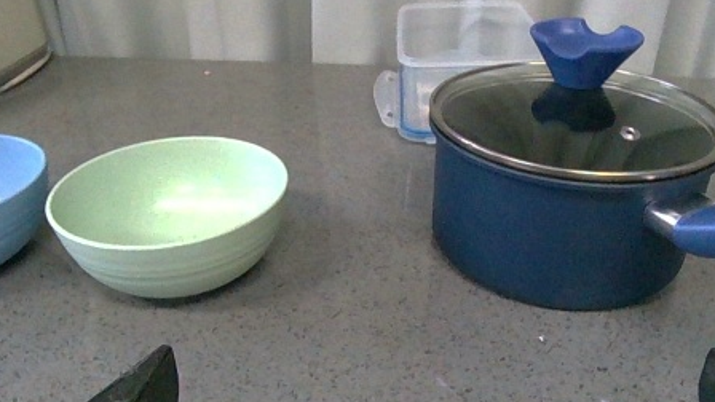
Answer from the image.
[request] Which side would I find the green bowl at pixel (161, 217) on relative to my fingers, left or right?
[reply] Left.
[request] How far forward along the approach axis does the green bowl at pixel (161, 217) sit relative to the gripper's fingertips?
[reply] About 284 mm.
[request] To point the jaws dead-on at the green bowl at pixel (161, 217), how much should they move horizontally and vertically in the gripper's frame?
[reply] Left by 148 mm / down by 136 mm.
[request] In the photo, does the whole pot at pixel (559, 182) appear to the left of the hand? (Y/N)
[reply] N.
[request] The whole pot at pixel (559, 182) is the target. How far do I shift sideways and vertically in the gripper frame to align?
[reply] Right by 80 mm / down by 67 mm.
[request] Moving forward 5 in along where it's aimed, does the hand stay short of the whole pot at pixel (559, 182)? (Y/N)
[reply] Y.
